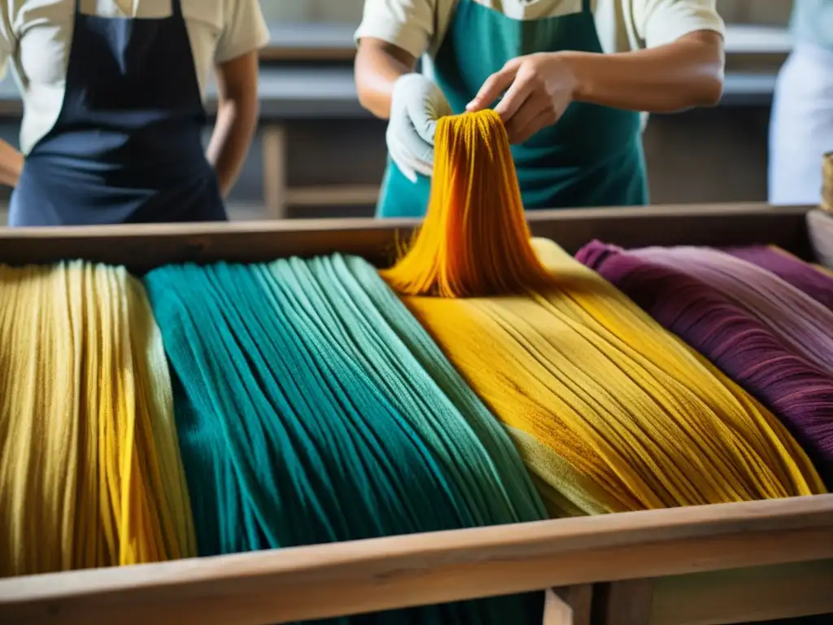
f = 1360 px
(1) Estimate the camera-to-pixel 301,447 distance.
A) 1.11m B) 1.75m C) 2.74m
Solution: B) 1.75m
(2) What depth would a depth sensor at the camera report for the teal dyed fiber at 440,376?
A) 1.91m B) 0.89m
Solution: A) 1.91m
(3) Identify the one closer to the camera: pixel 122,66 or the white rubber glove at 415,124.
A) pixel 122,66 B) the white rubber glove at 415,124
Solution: B) the white rubber glove at 415,124
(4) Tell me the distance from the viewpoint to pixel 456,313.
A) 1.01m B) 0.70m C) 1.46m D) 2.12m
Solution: D) 2.12m
